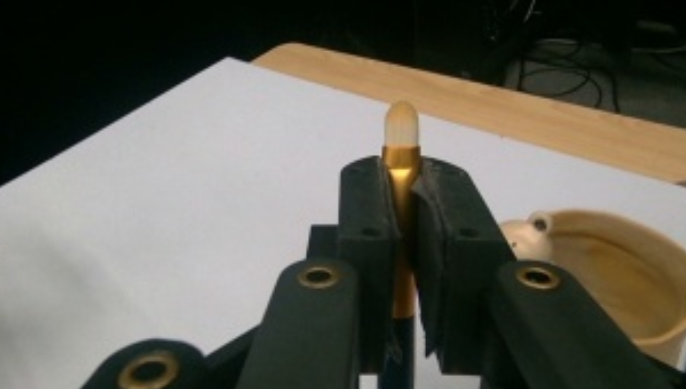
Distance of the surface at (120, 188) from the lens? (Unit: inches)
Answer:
approximately 18.6 in
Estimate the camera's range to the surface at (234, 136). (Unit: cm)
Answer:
approximately 50.3 cm
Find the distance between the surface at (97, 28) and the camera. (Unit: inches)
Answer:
approximately 41.7 in
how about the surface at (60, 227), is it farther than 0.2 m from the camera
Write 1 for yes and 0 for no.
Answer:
1
